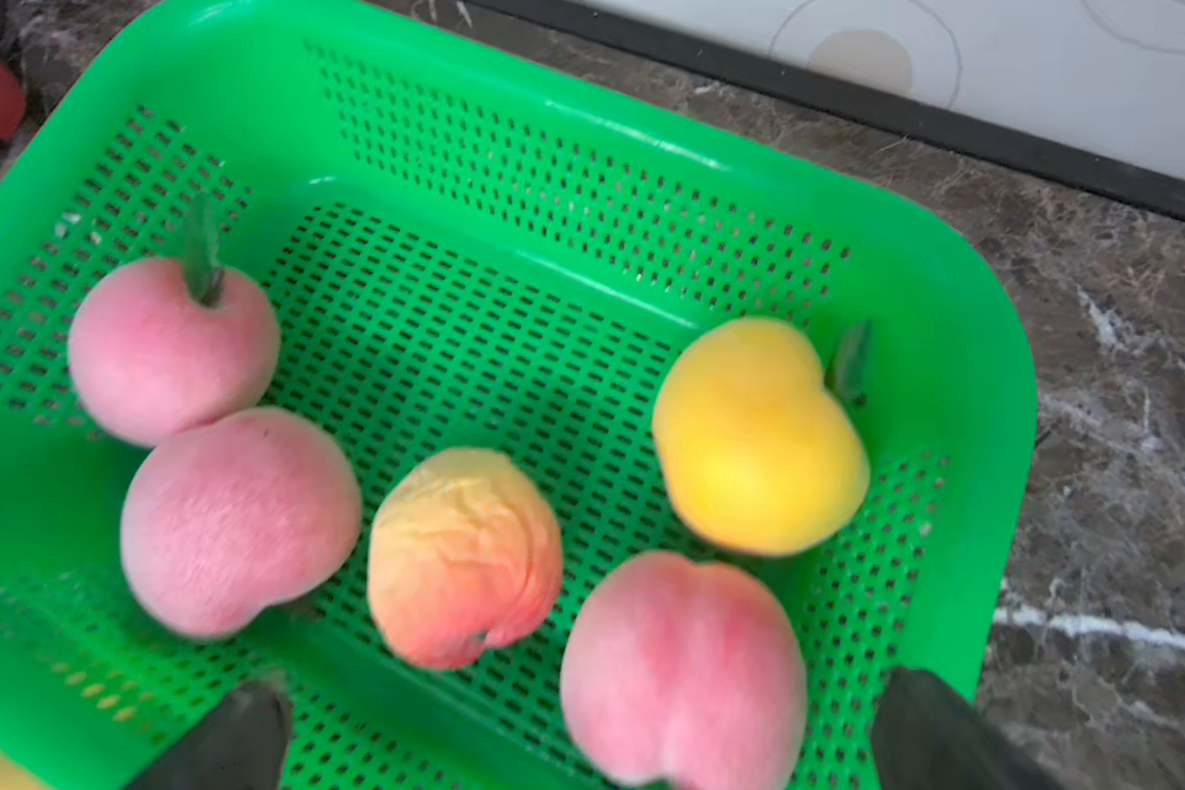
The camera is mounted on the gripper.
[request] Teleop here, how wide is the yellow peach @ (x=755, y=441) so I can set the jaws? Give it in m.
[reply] 0.073 m
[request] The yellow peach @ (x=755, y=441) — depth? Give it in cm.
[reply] 22.9 cm
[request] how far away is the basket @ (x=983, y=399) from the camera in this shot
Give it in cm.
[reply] 20.7 cm
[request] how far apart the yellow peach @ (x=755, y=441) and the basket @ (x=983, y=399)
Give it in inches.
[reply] 2.8 in
